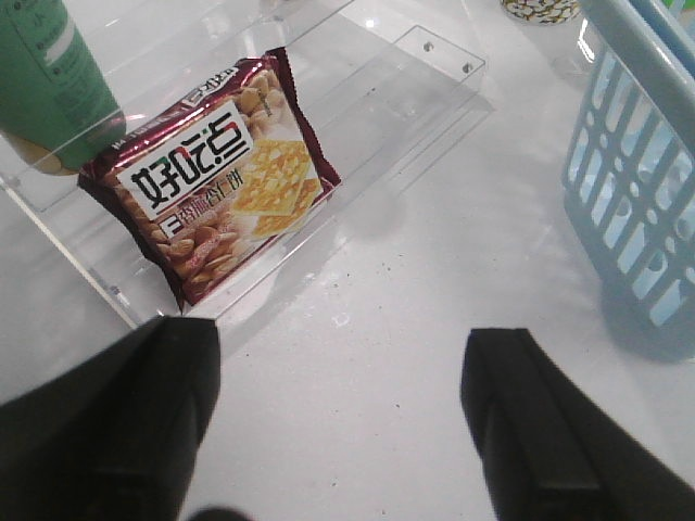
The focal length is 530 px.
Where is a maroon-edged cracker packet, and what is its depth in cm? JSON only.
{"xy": [225, 174], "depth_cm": 33.1}
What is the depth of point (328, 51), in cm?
52.4
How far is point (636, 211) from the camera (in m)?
0.310
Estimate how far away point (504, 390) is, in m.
0.089
